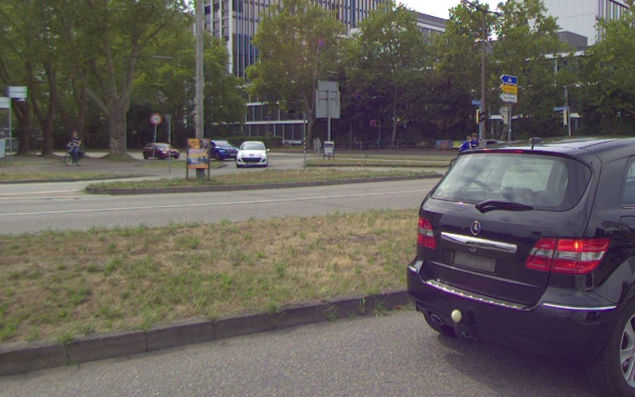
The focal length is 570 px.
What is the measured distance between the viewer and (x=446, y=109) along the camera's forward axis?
174 feet

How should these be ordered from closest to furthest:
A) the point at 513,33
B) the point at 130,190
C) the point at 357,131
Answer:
the point at 130,190 → the point at 513,33 → the point at 357,131

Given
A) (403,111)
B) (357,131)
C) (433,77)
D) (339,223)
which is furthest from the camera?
(357,131)

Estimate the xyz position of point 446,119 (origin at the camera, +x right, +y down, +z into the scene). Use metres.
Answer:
(11.84, -6.93, 51.15)

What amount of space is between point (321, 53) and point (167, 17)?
56.9 ft

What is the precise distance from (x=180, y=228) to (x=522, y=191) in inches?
166

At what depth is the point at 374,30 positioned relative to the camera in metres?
52.8

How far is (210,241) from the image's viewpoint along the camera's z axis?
267 inches

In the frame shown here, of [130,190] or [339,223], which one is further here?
[130,190]

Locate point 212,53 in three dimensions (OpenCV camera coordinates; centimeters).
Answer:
(-1343, -1821, 7579)

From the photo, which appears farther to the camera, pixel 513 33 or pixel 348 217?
pixel 513 33

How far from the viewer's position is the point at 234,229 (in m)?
7.49

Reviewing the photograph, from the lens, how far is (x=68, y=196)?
1367 centimetres

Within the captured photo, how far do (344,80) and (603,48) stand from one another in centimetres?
2865

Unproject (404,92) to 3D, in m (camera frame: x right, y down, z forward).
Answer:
(8.56, -9.87, 54.58)

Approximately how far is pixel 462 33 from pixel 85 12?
2867 cm

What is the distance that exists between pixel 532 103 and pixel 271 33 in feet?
94.3

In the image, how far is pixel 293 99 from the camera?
222ft

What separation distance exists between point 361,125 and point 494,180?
5532 cm

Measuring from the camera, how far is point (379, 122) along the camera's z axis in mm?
58047

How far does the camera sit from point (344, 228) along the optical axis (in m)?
7.83

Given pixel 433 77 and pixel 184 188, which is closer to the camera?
pixel 184 188

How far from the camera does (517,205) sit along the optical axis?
344 cm
